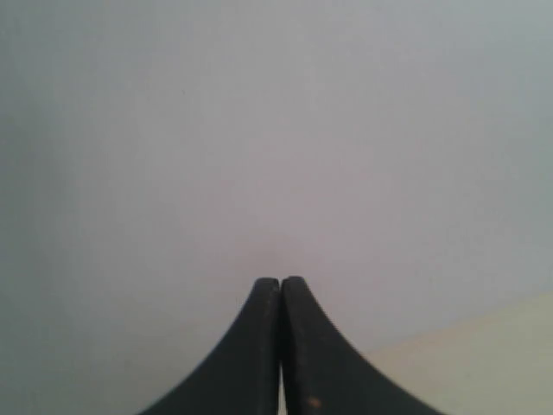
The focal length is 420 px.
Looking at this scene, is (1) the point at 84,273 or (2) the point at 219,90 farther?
(1) the point at 84,273

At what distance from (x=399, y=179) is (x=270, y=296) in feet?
1.907

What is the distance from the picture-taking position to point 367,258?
0.676 metres

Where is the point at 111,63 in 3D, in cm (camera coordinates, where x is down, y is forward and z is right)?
(-20.7, 69.7, -26.5)

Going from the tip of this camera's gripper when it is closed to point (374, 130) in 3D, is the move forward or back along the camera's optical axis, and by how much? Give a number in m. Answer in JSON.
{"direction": "forward", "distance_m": 0.527}

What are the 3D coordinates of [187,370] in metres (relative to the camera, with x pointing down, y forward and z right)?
(0.313, 0.749, -0.152)

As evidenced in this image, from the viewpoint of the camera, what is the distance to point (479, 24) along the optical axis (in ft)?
1.984

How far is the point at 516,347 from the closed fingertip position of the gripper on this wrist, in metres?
0.555

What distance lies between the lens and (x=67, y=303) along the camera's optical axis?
76.6cm

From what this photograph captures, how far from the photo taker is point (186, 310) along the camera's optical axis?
734 mm

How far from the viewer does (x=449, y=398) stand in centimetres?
51.0

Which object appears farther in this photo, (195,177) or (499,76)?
(195,177)

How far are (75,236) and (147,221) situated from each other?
0.443ft

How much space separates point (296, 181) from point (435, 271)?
10.07 inches

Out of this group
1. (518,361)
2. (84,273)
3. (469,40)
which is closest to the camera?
(518,361)

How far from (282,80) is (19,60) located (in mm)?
447

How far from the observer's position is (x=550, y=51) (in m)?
0.595

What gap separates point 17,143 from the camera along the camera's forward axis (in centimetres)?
73.9

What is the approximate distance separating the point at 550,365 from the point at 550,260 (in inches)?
7.70

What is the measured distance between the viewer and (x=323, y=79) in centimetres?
65.0

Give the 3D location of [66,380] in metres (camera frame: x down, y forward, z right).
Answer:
(0.348, 0.789, -0.382)

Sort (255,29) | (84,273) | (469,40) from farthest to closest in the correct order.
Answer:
(84,273) > (255,29) > (469,40)

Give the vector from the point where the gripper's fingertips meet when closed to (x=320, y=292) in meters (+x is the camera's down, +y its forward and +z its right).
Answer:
(0.132, 0.575, 0.073)

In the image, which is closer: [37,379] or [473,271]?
[473,271]

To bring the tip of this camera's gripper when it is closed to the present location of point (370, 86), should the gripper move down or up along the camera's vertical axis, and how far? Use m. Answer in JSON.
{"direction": "up", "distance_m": 0.190}

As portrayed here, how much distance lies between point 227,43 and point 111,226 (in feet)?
1.193

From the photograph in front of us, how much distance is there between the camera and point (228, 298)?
0.720 m
